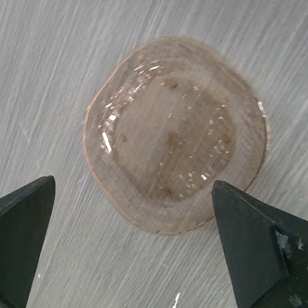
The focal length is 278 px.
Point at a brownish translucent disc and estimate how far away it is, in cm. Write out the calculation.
Position in the image: (176, 134)
Edges: (106, 194), (239, 75)
Apparent span = sqrt((239 - 106)**2 + (194 - 75)**2) = 178 px
Physical span ~ 15.6 cm
Depth = focal length * physical span / apparent span = 278 * 15.6 / 178 = 24.4 cm
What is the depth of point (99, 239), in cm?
27.4
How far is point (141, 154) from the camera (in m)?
0.249
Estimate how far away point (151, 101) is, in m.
0.242
